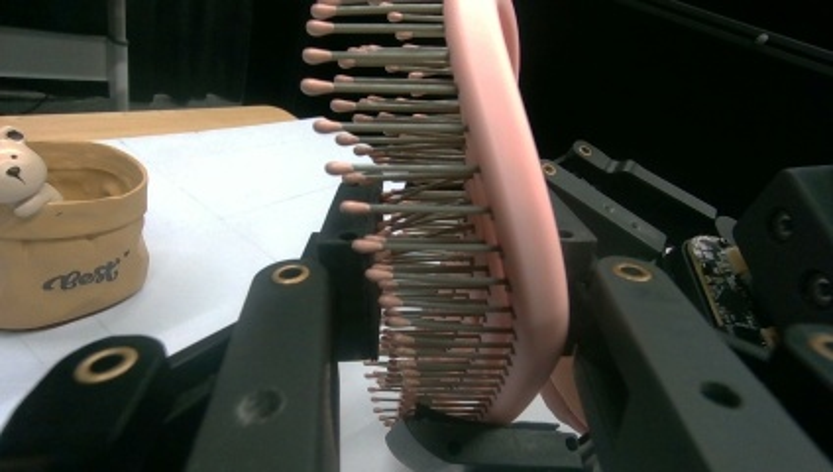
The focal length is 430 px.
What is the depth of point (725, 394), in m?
0.053
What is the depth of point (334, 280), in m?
0.083
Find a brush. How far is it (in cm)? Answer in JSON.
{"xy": [501, 225], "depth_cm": 7.4}
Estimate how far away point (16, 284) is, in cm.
20.3
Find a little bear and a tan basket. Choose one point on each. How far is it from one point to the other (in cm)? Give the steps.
Little bear: pixel (22, 172), depth ≈ 17.7 cm
Tan basket: pixel (69, 244), depth ≈ 20.8 cm
Gap across the image ≈ 3.2 cm
Depth gap = 20.8 - 17.7 = 3.1 cm
Total distance = √(gap across the image² + depth gap²) = √(3.2² + 3.1²) = 4.5 cm
